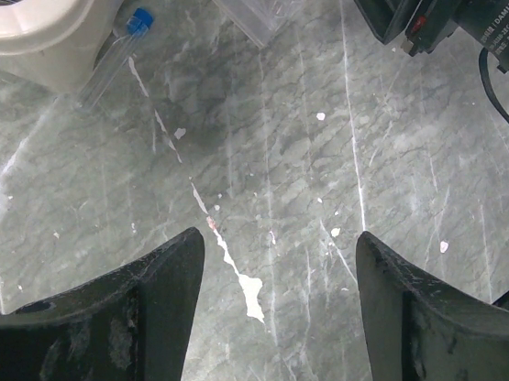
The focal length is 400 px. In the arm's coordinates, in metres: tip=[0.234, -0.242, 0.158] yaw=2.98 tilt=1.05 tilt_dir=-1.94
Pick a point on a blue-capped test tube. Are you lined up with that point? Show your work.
Blue-capped test tube: at (140, 21)
Where the gripper would land, going straight down: (218, 239)
Error right in the image ≈ -0.062 m
Error up in the image ≈ 0.149 m
Image right, in the arm's axes = (cos(yaw), sin(yaw)) = (cos(2.98), sin(2.98)) = (-0.987, 0.161)
Image up, in the arm's axes = (-sin(yaw), cos(yaw)) = (-0.161, -0.987)
Move = error right × image right + error up × image up = -0.062 × (-0.987, 0.161) + 0.149 × (-0.161, -0.987) = (0.037, -0.157) m
Target = tip + move = (0.234, -0.242) + (0.037, -0.157) = (0.271, -0.399) m
Distance to move = √(0.037² + (-0.157)²) = 0.161 m
Lined up (within 0.02 m)? 0.161 ≥ 0.02, so no
